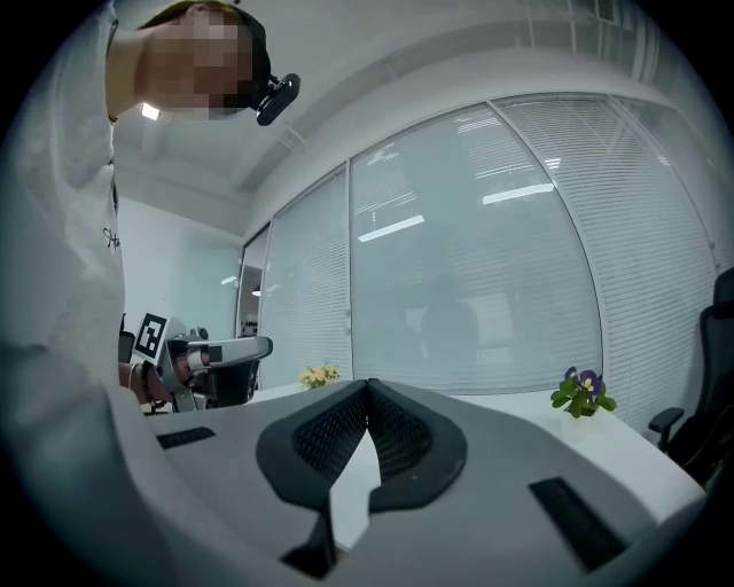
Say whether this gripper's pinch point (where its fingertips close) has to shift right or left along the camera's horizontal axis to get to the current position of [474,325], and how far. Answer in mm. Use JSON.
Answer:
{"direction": "right", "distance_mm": 408}

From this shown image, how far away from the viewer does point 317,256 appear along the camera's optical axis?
1.135m

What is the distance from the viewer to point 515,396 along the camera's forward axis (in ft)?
1.425

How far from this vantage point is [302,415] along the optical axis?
0.211ft

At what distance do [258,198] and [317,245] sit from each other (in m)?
1.954

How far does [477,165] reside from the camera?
641mm

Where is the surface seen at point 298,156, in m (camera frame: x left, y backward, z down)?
(0.847, -1.697, -1.687)

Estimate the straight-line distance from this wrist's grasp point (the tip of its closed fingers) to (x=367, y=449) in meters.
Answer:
0.358

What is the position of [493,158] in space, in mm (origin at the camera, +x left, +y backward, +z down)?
(-605, -597, -658)

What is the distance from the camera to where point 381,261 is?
85.9 centimetres

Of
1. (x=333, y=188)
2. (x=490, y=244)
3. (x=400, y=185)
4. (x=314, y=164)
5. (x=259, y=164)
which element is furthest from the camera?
(x=259, y=164)

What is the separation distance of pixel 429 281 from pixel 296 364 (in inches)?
38.81

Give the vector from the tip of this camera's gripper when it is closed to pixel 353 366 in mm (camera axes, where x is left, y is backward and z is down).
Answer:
(67, -740, 312)

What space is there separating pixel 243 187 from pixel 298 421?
3.418 m

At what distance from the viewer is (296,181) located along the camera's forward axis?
153.4 centimetres

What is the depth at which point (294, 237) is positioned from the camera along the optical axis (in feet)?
4.436

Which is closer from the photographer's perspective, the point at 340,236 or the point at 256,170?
the point at 340,236

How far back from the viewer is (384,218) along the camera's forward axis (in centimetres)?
88.8

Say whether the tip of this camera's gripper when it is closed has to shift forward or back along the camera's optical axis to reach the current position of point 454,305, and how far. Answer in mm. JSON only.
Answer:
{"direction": "forward", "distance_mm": 538}

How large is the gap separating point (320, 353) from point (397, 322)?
1.683 ft

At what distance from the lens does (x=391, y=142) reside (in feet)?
3.150

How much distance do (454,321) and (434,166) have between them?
79.8cm

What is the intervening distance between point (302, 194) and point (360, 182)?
2.330 feet

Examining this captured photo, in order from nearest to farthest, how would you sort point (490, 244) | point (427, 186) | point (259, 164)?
point (490, 244)
point (427, 186)
point (259, 164)

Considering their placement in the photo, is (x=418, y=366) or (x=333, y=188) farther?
(x=333, y=188)

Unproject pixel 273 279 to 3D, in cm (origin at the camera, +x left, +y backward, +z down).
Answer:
(83.8, -141.8, -13.9)

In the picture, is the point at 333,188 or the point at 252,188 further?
the point at 252,188
